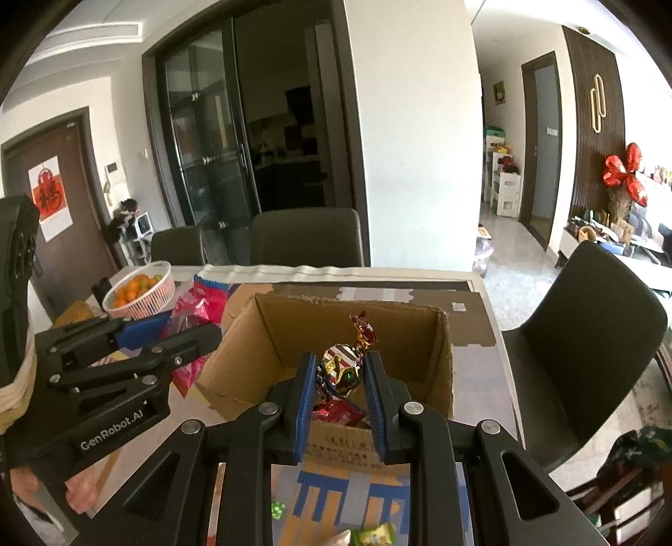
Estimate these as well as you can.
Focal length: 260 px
[request] How far is it from point (447,283) over to point (437,429), in m?
[reply] 0.536 m
[request] What's the distance from my viewpoint to point (212,275), in m?
[reply] 0.712 m
[request] How much distance separates the camera from point (488,390), in m?
[reply] 0.317 m
[request] How far back from the lens is point (514,182), in m?
[reply] 2.533 m
[request] How much greater is the camera distance to point (447,283) than to point (159,346), in m?
[reply] 0.445 m
[request] What depth does the camera see point (544,231) at, in m?
[reply] 2.345 m
